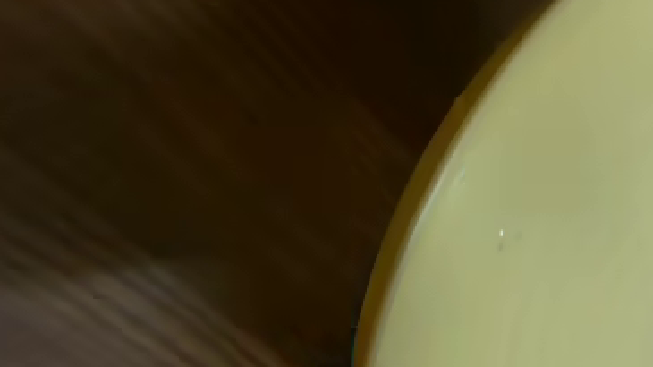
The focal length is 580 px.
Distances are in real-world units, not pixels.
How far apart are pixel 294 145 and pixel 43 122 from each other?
8.3 centimetres

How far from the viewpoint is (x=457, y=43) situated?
23.8 centimetres

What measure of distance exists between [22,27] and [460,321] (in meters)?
0.156

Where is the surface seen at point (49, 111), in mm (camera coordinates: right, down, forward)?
(-86, -22, 185)

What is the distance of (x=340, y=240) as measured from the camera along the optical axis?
0.233 meters

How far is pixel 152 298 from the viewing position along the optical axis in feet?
0.684

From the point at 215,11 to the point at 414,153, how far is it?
95 millimetres

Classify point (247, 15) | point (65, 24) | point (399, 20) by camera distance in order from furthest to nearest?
point (399, 20) > point (247, 15) > point (65, 24)

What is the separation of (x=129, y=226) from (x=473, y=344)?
0.452ft

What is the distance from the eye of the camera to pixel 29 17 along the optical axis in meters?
0.179

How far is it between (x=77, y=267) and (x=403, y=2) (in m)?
0.152

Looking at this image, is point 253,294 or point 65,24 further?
point 253,294

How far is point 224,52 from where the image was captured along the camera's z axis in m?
0.202

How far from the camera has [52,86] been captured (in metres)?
0.184

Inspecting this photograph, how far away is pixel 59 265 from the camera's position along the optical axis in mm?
194

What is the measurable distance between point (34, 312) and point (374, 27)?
156mm

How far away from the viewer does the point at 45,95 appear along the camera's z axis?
0.184 m

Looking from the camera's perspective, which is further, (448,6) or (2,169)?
(448,6)

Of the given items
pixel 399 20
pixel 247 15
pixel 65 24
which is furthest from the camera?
pixel 399 20

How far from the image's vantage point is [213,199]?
0.689 ft

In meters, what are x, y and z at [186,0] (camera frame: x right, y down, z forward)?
(-0.046, -0.060, 0.195)

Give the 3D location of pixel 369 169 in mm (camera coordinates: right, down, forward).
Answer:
(17, -6, 232)

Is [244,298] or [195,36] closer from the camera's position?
[195,36]
